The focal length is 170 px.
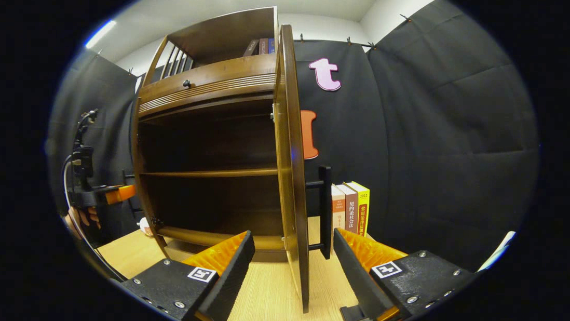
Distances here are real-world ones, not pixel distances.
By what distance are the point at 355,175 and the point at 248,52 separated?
0.976 m

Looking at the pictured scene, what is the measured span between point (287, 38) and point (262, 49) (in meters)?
0.667

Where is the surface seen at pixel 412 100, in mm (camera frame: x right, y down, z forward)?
(732, -384, 688)

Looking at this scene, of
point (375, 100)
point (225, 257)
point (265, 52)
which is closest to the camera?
point (225, 257)

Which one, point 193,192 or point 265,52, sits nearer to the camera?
point 265,52

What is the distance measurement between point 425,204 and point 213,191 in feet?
3.754

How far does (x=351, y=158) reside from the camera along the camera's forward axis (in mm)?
954

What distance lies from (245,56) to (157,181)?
2.509ft

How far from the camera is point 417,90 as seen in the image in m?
0.634

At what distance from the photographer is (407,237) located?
72.1cm

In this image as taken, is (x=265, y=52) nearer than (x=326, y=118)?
Yes

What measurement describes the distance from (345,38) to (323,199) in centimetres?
151.4

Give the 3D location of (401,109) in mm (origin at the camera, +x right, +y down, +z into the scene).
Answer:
(710, -348, 788)

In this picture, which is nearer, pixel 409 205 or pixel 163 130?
pixel 163 130

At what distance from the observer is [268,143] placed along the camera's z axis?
0.747 meters

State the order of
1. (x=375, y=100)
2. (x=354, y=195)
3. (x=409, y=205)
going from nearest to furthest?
(x=354, y=195) → (x=409, y=205) → (x=375, y=100)

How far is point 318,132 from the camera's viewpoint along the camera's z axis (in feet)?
3.143

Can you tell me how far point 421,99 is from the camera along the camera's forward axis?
62.1 centimetres

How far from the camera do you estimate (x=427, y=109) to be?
599 millimetres

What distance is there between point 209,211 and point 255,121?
574 mm

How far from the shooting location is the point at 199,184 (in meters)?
0.780

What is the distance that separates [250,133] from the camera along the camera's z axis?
2.462 feet

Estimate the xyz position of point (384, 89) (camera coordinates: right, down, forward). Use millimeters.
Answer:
(679, -542, 886)
